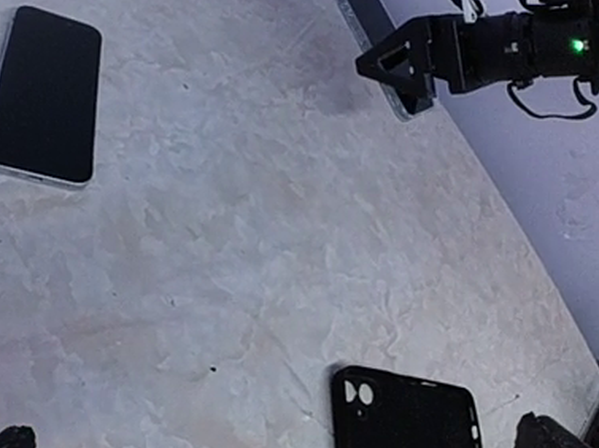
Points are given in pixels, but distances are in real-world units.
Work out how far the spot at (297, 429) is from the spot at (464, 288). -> 27.7 cm
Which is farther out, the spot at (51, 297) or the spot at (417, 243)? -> the spot at (417, 243)
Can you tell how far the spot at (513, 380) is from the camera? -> 52.1 cm
